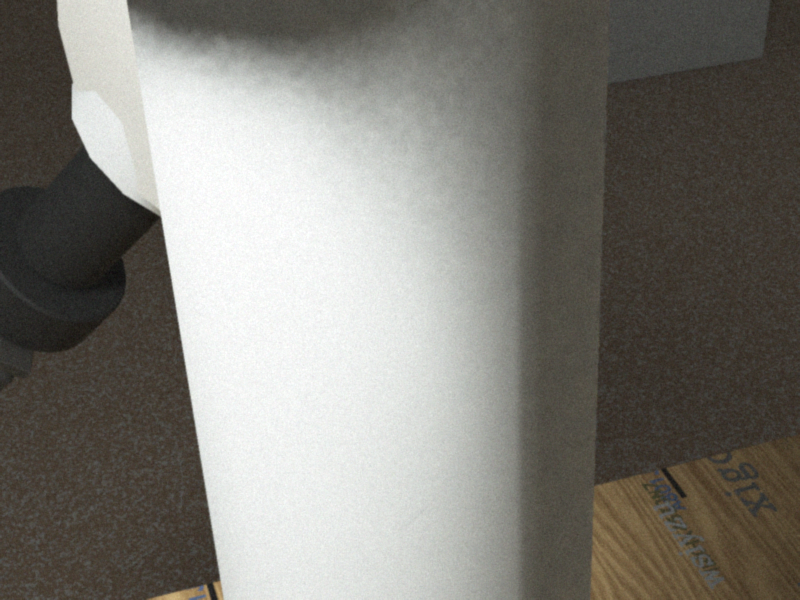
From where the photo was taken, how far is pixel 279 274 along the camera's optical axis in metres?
0.220

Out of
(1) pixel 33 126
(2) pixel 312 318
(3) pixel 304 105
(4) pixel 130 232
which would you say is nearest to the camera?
(3) pixel 304 105

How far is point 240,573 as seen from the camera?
272 millimetres

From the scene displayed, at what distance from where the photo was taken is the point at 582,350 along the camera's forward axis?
0.248 m

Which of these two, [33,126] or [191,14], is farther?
[33,126]

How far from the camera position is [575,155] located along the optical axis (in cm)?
22.4

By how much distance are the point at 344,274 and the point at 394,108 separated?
0.030 meters

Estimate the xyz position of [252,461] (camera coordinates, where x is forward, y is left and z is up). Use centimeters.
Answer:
(24.7, 2.7, -2.9)

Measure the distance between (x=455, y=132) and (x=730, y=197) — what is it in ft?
7.953

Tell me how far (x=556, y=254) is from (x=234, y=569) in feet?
0.316

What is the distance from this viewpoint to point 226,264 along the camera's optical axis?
8.86 inches

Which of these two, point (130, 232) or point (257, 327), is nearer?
point (257, 327)

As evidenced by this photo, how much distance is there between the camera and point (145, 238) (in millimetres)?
2464

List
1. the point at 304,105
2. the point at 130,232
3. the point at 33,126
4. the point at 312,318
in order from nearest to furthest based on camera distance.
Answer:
1. the point at 304,105
2. the point at 312,318
3. the point at 130,232
4. the point at 33,126

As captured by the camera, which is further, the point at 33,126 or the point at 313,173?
the point at 33,126

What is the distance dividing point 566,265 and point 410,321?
0.102 ft

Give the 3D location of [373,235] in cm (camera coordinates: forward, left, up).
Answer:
(21.3, 0.4, 1.0)

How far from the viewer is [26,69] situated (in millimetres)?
3065

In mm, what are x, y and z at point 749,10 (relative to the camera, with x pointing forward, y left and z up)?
(2961, -755, 625)

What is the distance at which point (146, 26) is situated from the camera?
0.215 m

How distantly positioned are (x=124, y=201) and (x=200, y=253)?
319 mm

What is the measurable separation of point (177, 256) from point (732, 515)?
576 mm

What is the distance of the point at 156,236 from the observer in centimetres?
246.9
